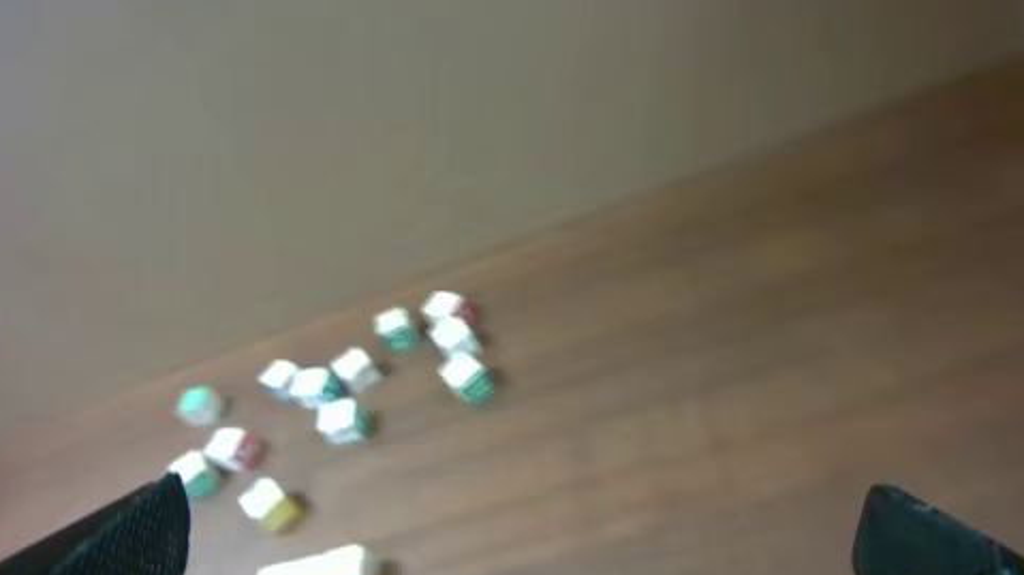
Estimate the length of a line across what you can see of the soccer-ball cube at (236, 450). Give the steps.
True size ≈ 5.1 cm
Opposite edges: (212, 437), (257, 462)
Apparent size = √((257 − 212)² + (462 − 437)²) = 51 px
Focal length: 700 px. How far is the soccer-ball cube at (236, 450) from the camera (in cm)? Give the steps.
Depth = focal length × true size / apparent size = 700 × 5.1 / 51 = 70.0 cm
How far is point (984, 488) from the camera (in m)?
0.438
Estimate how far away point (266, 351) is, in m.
0.825
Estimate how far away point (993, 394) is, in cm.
48.0
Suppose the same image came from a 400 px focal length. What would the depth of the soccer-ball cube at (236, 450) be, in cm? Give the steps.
Depth = focal length × true size / apparent size = 400 × 5.1 / 51 = 40.0 cm
